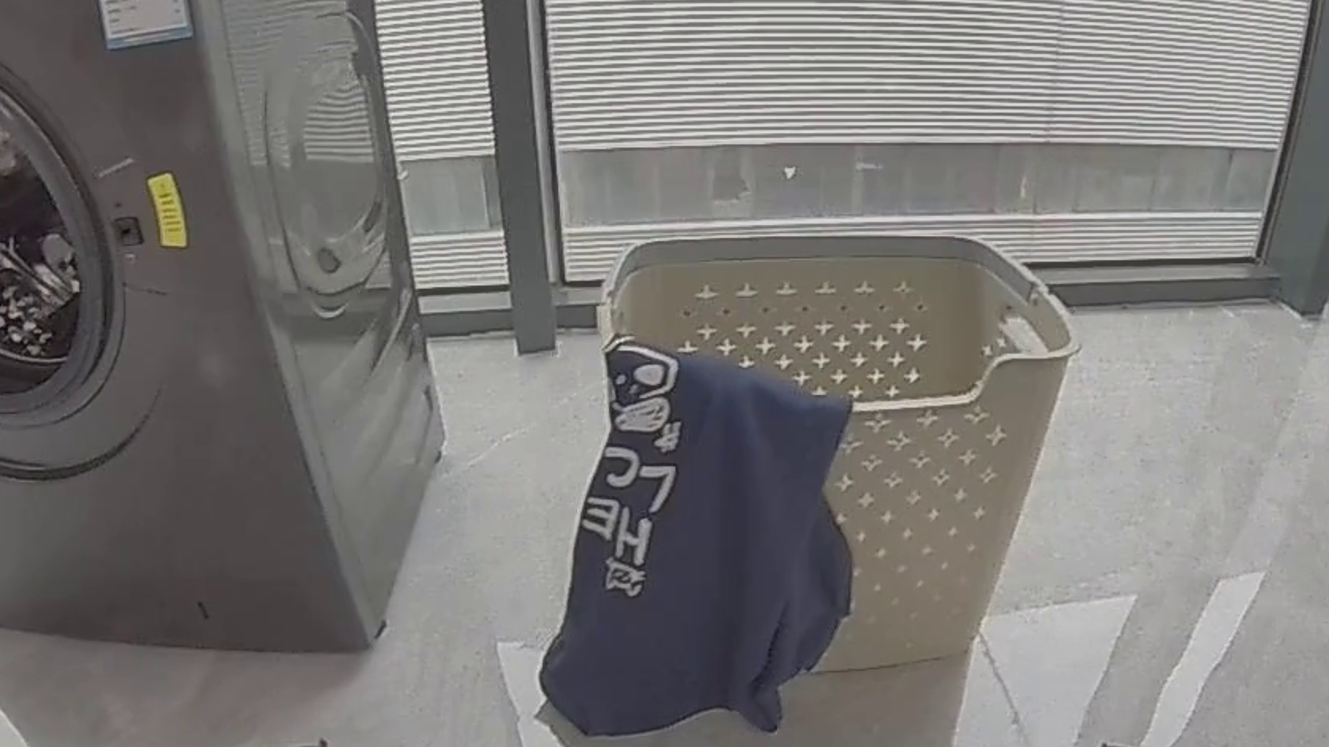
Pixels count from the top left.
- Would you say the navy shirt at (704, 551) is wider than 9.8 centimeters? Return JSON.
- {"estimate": true}
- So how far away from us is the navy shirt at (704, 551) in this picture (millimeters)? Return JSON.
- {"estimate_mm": 605}
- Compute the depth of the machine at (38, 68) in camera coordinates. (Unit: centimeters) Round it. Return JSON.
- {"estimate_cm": 48}
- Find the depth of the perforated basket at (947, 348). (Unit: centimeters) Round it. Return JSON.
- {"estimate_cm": 84}
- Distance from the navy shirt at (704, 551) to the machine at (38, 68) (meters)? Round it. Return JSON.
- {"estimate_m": 0.61}
